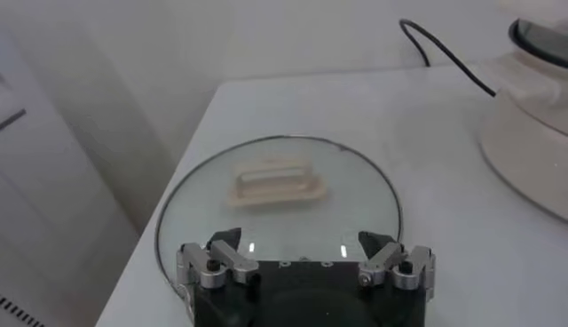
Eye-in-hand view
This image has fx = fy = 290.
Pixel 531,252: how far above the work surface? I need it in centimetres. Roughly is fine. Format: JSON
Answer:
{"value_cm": 0}
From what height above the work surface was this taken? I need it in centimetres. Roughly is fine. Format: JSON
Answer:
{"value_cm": 26}
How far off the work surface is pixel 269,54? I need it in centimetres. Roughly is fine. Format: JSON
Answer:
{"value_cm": 5}
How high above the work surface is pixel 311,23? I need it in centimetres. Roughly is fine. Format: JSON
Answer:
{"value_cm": 10}
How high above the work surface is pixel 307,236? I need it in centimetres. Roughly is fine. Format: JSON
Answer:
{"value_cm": 0}
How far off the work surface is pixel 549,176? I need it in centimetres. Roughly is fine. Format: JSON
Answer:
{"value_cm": 4}
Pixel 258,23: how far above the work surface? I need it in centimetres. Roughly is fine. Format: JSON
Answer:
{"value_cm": 11}
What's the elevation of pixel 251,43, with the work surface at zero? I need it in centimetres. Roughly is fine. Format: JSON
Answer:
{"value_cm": 8}
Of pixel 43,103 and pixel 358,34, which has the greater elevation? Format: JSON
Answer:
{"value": "pixel 358,34"}
